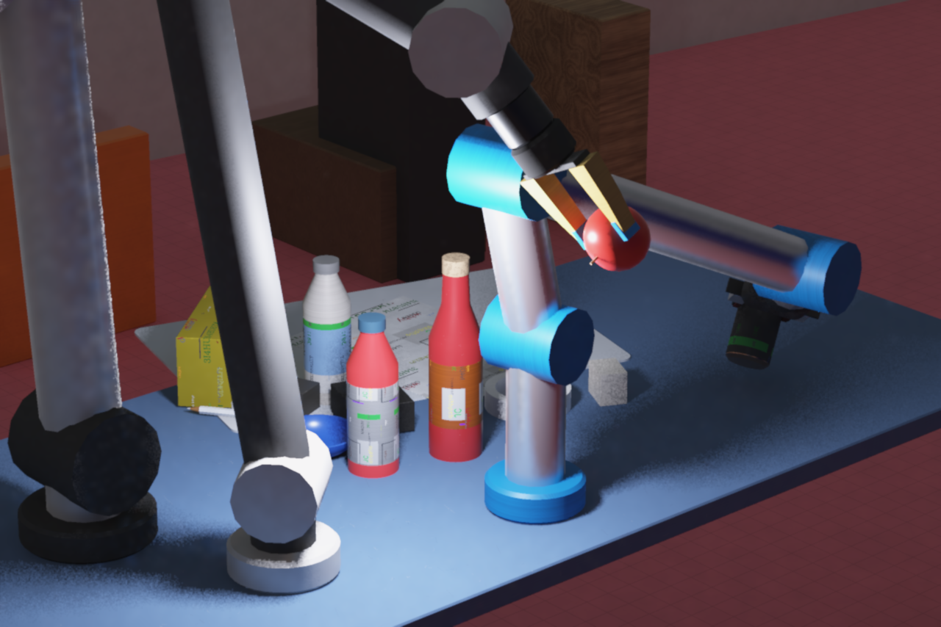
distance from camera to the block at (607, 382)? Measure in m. approximately 3.3 m
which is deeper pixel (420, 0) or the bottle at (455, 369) the bottle at (455, 369)
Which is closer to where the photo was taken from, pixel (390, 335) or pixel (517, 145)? pixel (517, 145)
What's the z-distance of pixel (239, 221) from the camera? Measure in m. approximately 2.7 m
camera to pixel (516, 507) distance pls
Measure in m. approximately 3.0 m
